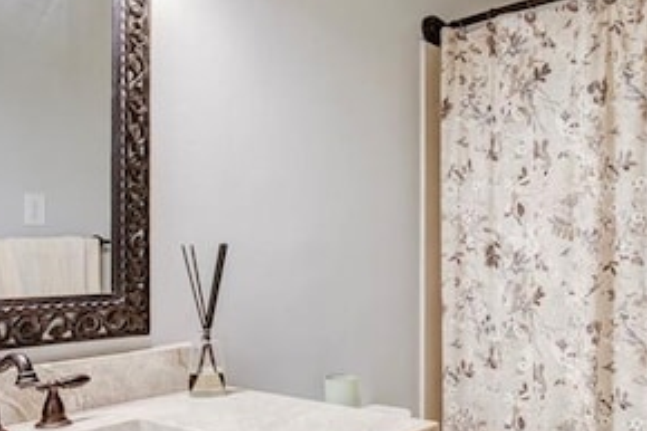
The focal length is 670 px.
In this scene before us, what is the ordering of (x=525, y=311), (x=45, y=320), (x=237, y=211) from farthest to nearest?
(x=525, y=311), (x=237, y=211), (x=45, y=320)

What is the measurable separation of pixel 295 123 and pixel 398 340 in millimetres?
760

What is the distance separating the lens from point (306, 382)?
5.69 ft

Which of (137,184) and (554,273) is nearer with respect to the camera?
(137,184)

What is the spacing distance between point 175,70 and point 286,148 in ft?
1.16

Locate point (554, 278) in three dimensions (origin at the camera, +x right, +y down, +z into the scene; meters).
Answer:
(0.67, 0.18, 1.86)

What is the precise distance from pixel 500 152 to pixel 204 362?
3.61 feet

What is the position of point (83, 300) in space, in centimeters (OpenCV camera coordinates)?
(-44, 16, 131)

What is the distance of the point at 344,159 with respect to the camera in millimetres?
1897

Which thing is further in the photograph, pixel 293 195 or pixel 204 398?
pixel 293 195

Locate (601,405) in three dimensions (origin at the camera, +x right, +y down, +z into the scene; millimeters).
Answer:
(769, 524, 1755)

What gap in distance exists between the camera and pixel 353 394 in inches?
64.3

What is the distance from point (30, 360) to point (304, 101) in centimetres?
92

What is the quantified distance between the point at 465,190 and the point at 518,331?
46cm

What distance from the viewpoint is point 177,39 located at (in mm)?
1485

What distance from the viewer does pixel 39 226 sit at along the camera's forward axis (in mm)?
1281

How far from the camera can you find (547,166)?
74.3 inches

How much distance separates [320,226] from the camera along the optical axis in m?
1.81

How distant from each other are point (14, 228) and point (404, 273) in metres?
1.17

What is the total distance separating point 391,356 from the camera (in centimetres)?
203

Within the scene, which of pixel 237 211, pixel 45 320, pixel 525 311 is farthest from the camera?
pixel 525 311

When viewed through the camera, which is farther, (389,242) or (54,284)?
(389,242)

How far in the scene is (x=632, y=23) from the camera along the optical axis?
175 centimetres
